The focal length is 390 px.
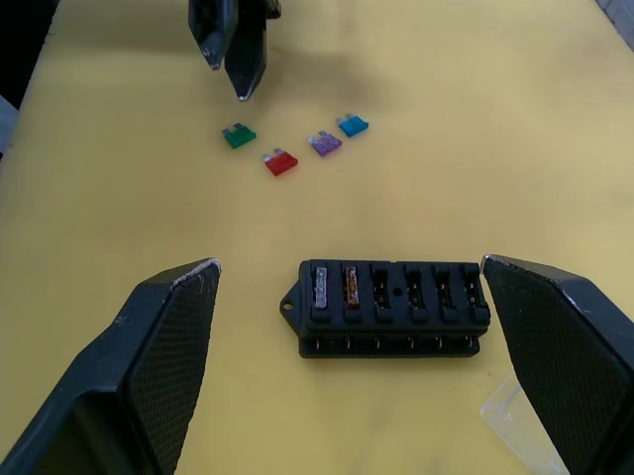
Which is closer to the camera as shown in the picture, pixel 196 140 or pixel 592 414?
pixel 592 414

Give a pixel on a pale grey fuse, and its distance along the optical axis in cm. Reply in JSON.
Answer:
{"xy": [322, 288], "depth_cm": 18.8}

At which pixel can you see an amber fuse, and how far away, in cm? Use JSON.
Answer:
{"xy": [351, 286], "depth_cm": 18.9}

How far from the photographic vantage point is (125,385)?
57mm

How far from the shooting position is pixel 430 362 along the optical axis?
0.196 meters

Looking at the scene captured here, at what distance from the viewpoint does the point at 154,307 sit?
0.227 feet

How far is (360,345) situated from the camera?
0.193 m

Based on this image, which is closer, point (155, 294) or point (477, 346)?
point (155, 294)

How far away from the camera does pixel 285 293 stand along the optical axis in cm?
20.6

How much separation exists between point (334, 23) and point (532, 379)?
1.081ft

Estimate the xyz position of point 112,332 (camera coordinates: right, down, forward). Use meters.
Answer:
(-0.034, 0.016, 0.064)

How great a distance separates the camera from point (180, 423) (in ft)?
0.242

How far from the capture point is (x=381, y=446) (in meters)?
0.175

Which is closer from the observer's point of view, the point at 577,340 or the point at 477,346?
the point at 577,340

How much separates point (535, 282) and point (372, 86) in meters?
0.250

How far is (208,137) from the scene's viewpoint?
0.850 ft

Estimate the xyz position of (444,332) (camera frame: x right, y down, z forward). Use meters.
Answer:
(0.061, 0.046, 0.187)

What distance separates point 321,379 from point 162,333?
0.440ft
